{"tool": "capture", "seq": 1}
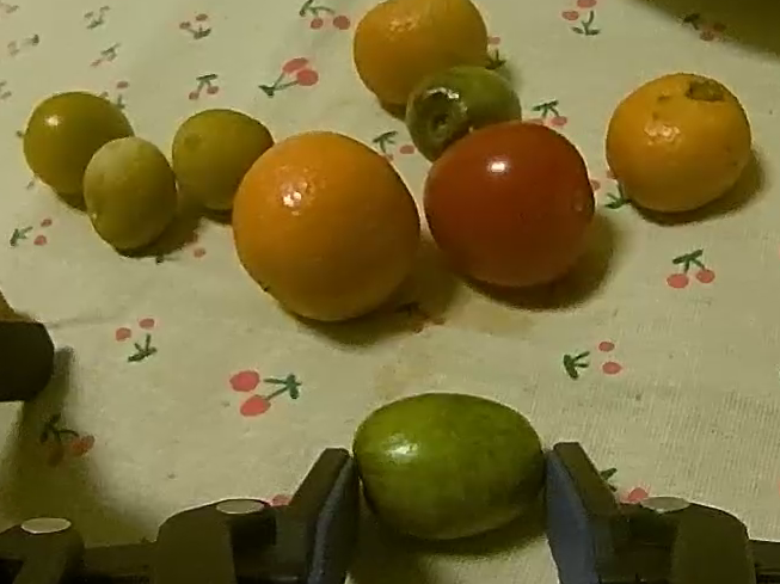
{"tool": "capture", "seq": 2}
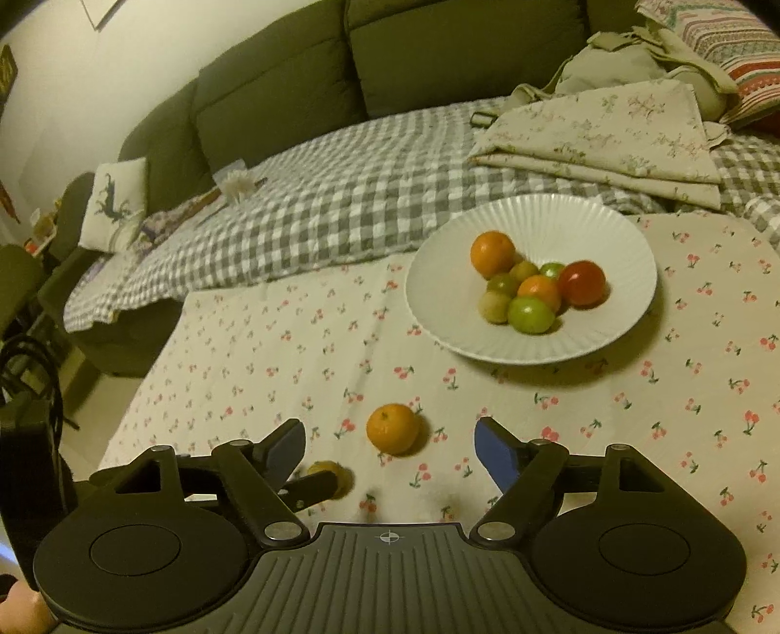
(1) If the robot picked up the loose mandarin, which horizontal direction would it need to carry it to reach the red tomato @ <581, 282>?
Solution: right
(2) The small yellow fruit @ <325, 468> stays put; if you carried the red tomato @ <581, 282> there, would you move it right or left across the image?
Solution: left
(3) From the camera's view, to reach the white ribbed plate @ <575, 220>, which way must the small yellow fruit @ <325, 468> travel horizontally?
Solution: right
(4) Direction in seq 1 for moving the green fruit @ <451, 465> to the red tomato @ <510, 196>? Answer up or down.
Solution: up
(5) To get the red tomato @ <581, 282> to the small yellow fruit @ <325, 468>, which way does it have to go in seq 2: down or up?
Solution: down
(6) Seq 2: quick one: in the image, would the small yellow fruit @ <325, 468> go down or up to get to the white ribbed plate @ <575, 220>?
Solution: up
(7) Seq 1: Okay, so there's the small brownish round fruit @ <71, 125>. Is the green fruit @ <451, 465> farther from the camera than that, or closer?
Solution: closer
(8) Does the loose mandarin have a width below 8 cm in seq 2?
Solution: yes
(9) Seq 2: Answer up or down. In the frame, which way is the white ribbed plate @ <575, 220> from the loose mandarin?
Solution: up
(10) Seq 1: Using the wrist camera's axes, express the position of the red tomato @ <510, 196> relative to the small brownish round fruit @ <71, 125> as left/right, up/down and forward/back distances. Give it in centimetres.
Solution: right by 11.4 cm, down by 2.2 cm, back by 3.5 cm
